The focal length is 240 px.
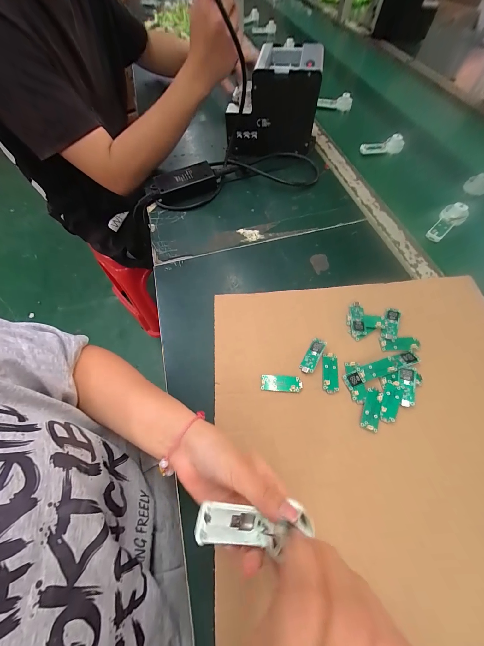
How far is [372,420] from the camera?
28.3cm

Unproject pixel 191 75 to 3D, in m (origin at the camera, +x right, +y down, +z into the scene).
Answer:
(-0.088, -0.436, 0.424)

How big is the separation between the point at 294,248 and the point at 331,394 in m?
0.260

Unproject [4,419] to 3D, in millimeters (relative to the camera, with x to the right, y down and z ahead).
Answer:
(-176, 72, 178)

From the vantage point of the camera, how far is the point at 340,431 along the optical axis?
28.2 centimetres

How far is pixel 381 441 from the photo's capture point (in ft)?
0.901

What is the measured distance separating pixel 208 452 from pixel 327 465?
0.468ft

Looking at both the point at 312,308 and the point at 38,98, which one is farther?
the point at 38,98

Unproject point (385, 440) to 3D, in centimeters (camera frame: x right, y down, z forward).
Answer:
(16.4, 13.4, 27.5)

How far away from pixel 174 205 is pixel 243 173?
163mm

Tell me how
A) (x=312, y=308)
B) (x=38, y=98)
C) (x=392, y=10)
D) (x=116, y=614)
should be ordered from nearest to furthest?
(x=116, y=614), (x=312, y=308), (x=38, y=98), (x=392, y=10)

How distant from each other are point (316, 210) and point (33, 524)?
21.21 inches

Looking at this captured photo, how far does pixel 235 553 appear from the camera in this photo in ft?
0.762

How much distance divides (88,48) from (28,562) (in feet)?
2.644

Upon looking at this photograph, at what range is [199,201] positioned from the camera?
480 millimetres

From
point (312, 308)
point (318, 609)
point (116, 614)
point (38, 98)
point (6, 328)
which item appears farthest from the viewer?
point (38, 98)

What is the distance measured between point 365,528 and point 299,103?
662 millimetres

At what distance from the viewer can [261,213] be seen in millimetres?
458

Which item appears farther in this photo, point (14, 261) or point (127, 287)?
point (14, 261)

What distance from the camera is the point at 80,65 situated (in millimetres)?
487

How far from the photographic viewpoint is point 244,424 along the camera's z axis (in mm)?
288

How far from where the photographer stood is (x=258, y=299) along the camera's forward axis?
365 mm

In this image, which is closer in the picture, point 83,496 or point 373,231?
point 83,496
